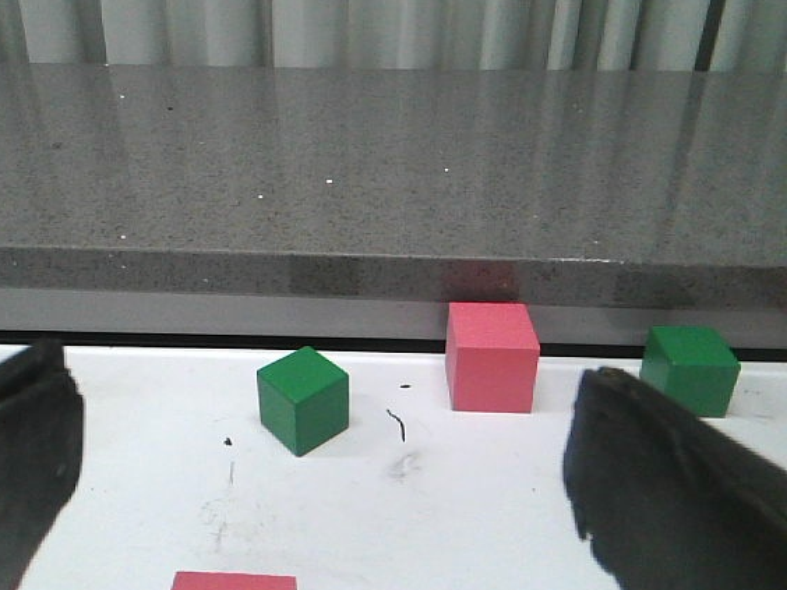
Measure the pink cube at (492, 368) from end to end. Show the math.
Real size ≈ 8.1 cm
Endpoints: (492, 303), (492, 410)
Size in the image = 410 − 303 = 107 px
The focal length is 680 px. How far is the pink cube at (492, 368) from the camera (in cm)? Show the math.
Depth = focal length × real size ÷ size in the image = 680 × 8.1 ÷ 107 = 51.5 cm
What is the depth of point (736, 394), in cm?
53.4
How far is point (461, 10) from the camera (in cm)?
107.7
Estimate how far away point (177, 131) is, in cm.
81.6
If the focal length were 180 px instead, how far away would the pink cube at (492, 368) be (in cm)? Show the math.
Depth = focal length × real size ÷ size in the image = 180 × 8.1 ÷ 107 = 13.6 cm
